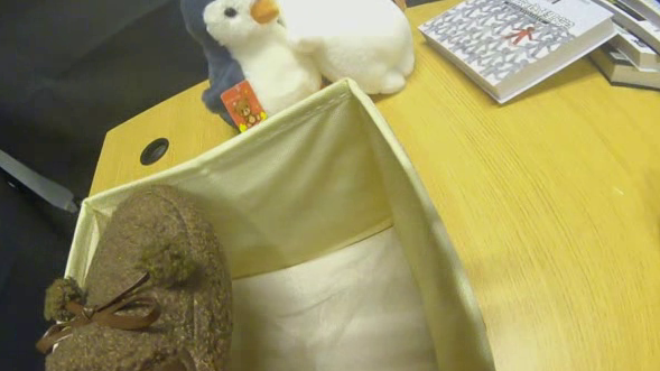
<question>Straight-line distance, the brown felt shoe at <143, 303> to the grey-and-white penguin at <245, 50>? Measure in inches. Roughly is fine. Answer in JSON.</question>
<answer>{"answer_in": 12}</answer>
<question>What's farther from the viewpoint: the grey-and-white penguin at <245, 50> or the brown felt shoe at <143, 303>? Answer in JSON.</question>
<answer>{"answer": "grey-and-white penguin"}</answer>
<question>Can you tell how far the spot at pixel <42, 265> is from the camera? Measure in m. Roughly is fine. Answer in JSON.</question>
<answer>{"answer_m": 0.60}</answer>
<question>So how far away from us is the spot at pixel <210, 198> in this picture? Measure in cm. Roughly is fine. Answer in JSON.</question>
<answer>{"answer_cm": 21}</answer>
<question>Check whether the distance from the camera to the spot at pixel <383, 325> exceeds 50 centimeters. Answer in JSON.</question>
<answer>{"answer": false}</answer>
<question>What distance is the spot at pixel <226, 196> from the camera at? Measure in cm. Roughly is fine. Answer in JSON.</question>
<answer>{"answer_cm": 21}</answer>
